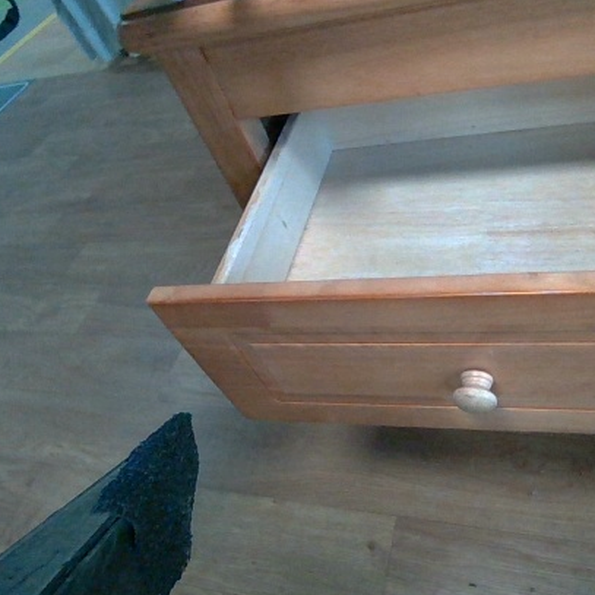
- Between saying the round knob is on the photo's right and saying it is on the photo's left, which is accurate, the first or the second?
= the first
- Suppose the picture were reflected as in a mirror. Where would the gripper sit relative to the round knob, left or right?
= right
